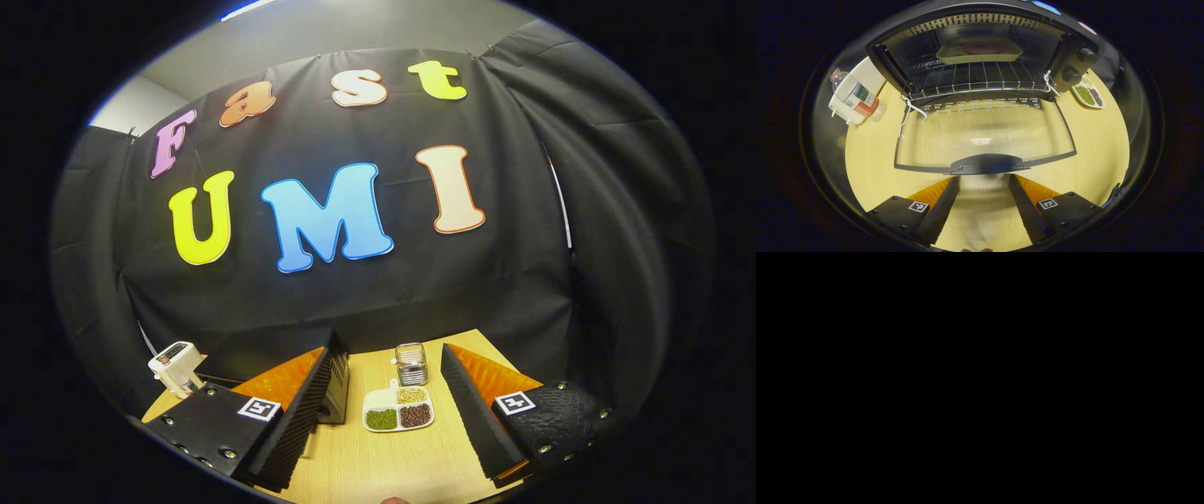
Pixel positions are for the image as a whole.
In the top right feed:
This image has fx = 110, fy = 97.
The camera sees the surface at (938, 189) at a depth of 10.1 cm.
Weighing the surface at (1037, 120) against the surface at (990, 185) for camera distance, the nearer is the surface at (990, 185).
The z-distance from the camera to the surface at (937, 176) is 15.5 cm.
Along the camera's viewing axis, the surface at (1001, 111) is 19.0 cm out.
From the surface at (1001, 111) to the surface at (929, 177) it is 17.8 cm.
